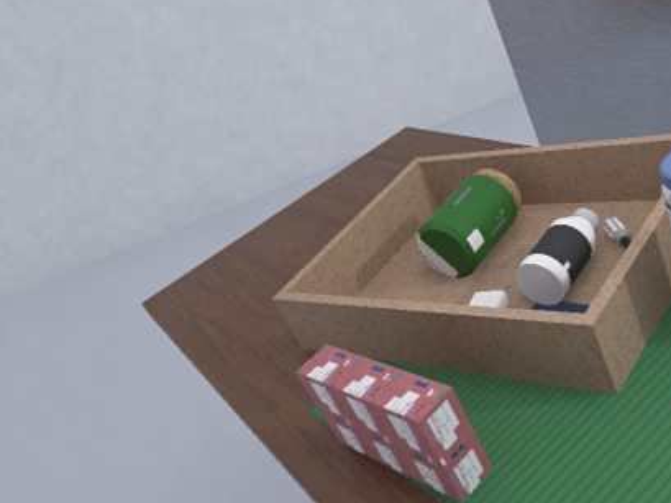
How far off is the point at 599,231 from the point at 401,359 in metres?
0.259

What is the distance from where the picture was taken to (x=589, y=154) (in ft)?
2.790

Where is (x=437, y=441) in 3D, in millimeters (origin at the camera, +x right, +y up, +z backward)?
(76, -143, -577)

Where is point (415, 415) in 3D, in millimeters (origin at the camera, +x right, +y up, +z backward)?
(59, -121, -570)

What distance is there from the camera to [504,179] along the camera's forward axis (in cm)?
89.6

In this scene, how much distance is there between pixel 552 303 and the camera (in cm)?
75.6

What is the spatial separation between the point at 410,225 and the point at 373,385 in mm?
426

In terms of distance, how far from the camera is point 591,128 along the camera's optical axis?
139.3 cm

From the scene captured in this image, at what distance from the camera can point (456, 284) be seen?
2.865 feet

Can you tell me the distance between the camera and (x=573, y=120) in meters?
1.424

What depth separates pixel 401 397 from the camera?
0.597 meters

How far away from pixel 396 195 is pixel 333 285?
155 millimetres

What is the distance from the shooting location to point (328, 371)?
2.213 feet

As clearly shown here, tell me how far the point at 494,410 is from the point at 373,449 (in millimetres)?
112

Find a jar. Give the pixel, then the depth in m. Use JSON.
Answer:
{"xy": [470, 223], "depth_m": 0.846}

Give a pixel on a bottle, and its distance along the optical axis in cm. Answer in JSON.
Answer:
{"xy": [558, 258], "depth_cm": 74.0}
